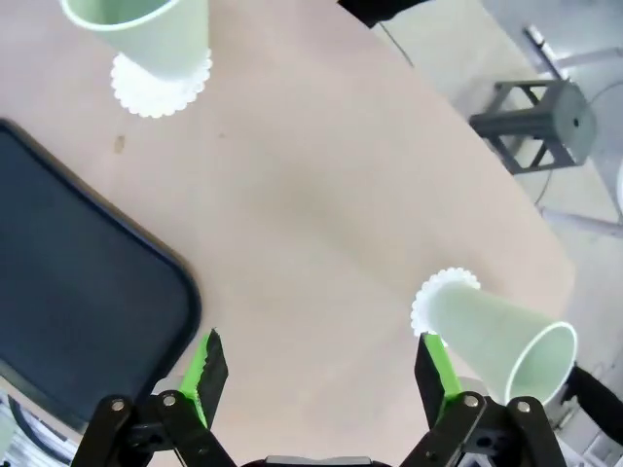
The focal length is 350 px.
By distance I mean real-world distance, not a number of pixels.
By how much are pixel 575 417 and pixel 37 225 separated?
229.9 centimetres

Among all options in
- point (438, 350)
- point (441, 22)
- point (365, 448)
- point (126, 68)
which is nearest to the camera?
point (438, 350)

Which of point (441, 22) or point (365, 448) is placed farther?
point (441, 22)

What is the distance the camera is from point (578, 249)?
1.291 meters

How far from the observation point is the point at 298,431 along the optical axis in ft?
1.190

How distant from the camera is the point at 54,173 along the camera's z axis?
286 mm

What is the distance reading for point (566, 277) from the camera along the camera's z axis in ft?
1.183

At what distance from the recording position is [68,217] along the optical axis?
0.299 m

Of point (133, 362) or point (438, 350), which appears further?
point (133, 362)

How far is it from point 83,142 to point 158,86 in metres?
0.094

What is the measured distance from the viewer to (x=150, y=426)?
0.091m

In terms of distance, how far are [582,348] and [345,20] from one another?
198.5 centimetres

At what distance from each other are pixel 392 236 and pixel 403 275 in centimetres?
4.1

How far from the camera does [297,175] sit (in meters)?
0.316

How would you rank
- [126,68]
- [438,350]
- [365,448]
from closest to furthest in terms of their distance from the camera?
1. [438,350]
2. [126,68]
3. [365,448]

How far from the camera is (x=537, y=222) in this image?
1.131ft

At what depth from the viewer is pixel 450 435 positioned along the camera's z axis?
0.245 ft

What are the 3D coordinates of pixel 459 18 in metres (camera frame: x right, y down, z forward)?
(0.609, -0.864, 1.069)

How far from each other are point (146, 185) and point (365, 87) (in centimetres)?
22.4

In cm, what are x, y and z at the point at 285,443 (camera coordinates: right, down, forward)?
(-1.8, 22.9, 36.5)

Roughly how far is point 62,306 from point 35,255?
62 mm

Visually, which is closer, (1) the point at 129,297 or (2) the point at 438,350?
(2) the point at 438,350

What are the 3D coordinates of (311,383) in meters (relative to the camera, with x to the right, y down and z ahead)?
(0.011, 0.146, 0.353)
